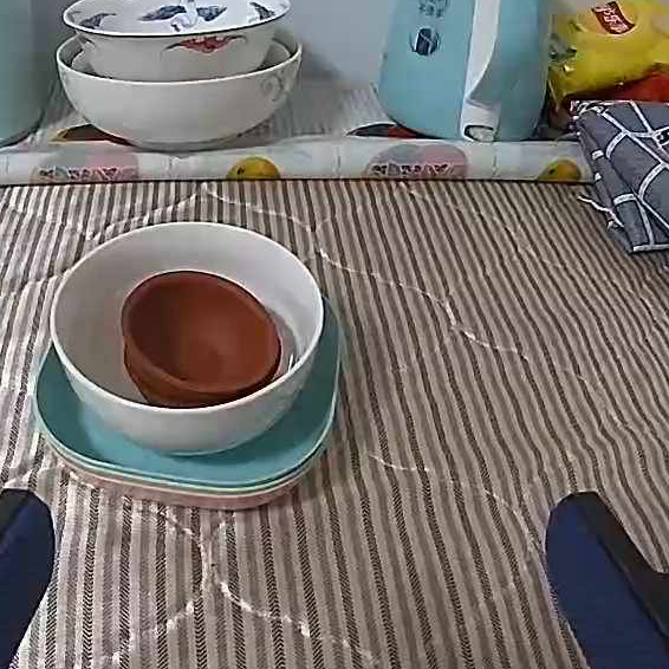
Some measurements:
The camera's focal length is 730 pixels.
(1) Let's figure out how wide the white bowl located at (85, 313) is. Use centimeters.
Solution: My estimate is 11.7 centimeters.
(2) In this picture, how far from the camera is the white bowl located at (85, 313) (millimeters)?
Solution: I'd estimate 319 millimeters.
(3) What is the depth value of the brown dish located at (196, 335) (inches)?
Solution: It's about 13.1 inches away.
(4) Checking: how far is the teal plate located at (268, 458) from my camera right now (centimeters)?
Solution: 31.3 centimeters.
